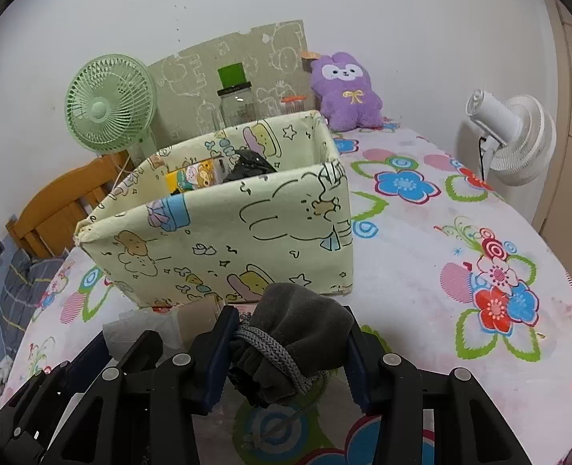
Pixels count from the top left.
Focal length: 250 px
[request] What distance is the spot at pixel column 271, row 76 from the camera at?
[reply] ~52.1 cm
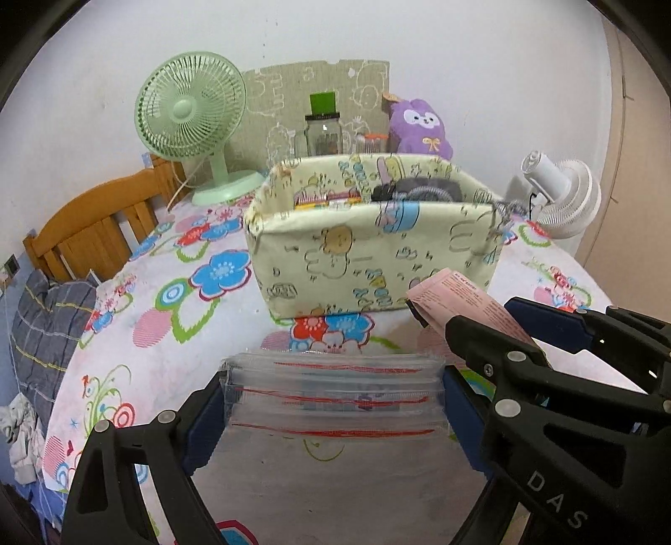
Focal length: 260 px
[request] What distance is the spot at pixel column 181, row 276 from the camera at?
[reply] ~28.1 cm
